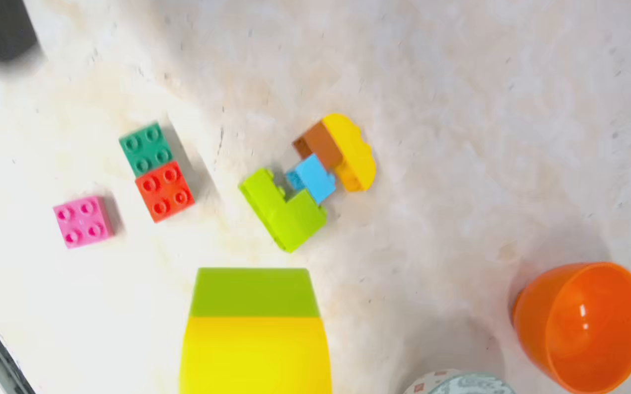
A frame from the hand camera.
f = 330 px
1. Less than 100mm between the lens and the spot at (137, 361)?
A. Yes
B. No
B
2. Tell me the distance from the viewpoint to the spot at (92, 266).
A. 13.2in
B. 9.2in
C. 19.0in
B
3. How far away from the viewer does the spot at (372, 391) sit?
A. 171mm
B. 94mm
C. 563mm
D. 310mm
D
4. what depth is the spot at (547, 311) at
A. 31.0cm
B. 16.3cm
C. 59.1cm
A
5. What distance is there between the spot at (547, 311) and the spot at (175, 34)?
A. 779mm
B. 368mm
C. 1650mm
B
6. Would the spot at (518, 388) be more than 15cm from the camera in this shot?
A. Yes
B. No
A
